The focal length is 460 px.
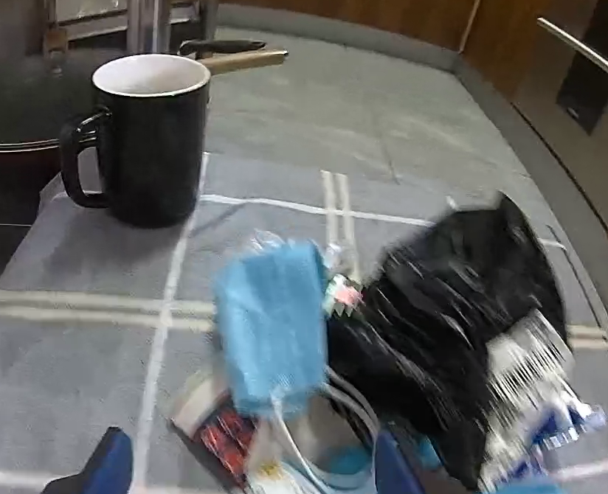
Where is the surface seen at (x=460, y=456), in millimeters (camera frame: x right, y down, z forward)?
(61, 75, 150)

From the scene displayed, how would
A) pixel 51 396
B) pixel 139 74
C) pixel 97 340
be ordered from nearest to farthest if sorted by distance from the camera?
pixel 51 396 → pixel 97 340 → pixel 139 74

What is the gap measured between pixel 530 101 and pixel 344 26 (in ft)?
2.436

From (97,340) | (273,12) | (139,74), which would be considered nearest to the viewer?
(97,340)

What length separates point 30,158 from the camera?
0.416 metres

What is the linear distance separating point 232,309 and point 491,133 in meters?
1.291

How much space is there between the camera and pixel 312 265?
210 millimetres

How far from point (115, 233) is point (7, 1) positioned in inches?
26.67

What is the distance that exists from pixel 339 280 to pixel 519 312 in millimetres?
140

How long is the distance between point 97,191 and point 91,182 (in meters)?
0.015

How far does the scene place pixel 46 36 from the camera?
45.9 centimetres

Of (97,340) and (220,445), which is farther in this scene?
(97,340)

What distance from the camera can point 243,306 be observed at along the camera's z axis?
213mm

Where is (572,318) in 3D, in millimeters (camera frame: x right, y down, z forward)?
(249, 54, 361)

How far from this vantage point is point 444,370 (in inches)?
6.96

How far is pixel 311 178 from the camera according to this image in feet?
1.386

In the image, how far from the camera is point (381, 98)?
1.260 metres

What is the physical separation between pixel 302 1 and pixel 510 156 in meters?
0.902

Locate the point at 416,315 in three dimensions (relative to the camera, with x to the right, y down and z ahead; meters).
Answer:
(0.048, 0.028, 0.189)

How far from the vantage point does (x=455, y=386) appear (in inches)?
6.69

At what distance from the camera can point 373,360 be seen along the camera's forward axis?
185mm

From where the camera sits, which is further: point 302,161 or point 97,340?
point 302,161
